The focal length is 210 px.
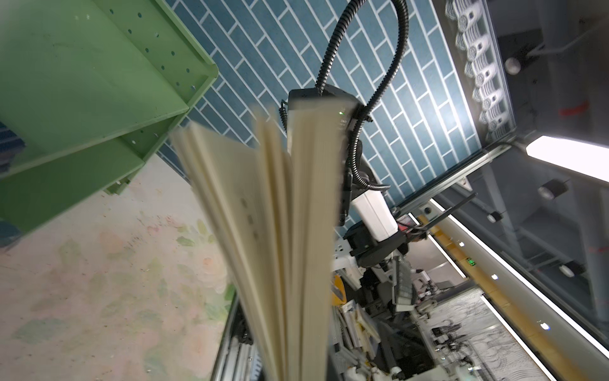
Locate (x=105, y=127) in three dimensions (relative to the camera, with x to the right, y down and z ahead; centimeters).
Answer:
(-19.7, -7.9, 22.1)

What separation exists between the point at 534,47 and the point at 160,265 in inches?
115.64

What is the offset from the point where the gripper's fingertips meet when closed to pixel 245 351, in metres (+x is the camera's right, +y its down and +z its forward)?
(-0.126, 0.282, 0.440)

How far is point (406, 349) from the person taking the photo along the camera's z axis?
8.7 cm

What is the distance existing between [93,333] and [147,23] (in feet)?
1.52

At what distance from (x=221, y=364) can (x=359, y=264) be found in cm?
36.9

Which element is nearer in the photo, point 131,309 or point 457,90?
point 131,309

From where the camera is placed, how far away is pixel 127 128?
246 millimetres

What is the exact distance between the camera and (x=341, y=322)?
1068 millimetres

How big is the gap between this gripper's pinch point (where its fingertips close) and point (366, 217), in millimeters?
307

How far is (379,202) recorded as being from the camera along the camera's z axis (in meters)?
0.35

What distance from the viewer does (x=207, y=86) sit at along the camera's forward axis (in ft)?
1.25

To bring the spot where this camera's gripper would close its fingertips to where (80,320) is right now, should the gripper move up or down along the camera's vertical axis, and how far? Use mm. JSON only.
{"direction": "down", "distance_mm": 109}

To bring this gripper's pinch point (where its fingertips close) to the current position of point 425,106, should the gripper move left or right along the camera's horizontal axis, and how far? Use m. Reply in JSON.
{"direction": "right", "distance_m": 0.403}

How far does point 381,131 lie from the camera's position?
701 mm

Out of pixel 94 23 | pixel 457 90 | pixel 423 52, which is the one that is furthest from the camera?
pixel 457 90

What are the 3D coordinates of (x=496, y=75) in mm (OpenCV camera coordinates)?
(583, -363, 625)

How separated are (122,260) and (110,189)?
15.9 cm

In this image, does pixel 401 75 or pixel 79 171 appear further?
pixel 401 75

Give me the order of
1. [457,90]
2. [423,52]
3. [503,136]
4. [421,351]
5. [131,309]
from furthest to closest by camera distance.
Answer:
[503,136] > [457,90] > [423,52] > [131,309] > [421,351]

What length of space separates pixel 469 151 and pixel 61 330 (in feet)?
3.60

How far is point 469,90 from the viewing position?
0.65 meters

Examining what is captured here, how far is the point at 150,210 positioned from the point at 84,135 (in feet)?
1.28

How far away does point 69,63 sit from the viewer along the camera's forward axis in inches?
9.02

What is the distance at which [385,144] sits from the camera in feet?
2.37

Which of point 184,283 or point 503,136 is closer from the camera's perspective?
point 184,283

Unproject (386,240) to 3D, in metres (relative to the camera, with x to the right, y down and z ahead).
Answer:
(0.186, 0.063, 0.441)
